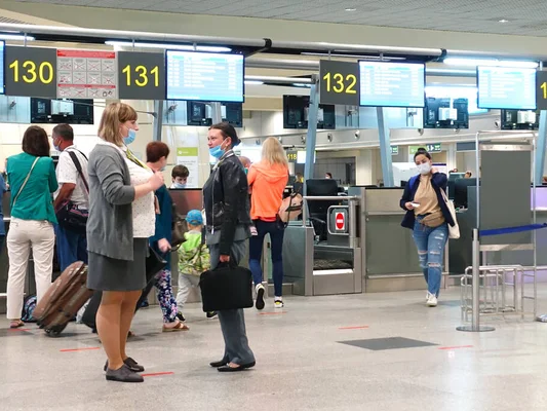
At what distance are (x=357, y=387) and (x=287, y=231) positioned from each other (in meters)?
5.55

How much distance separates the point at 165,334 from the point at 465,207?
249 inches

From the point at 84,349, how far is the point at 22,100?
11.0 m

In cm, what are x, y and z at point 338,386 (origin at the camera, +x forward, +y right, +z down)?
(534, 36, 102)

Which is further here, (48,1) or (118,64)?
(48,1)

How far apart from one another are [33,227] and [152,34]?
3312 millimetres

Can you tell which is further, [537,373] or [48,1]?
[48,1]

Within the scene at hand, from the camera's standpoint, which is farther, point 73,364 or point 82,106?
point 82,106

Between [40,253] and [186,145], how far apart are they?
10925 mm

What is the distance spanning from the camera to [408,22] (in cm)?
1655

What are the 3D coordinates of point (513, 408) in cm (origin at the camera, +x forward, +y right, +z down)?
(474, 120, 101)

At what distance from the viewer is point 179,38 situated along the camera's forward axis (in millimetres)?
10508

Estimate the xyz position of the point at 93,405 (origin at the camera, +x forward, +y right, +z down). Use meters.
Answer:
(4.90, -0.92, 1.03)

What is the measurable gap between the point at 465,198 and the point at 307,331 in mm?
5853

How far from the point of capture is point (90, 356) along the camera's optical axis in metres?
6.52

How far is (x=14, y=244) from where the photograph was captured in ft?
25.8

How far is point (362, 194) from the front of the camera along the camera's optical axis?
10984 millimetres

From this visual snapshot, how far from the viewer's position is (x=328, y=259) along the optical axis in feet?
37.1

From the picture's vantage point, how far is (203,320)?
27.8ft

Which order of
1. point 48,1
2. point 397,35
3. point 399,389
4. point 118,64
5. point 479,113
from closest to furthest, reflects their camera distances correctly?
point 399,389 < point 118,64 < point 48,1 < point 397,35 < point 479,113

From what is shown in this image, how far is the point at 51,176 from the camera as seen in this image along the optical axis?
7.86m

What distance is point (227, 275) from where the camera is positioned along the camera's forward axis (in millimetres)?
5688

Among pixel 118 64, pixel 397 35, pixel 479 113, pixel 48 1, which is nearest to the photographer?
pixel 118 64
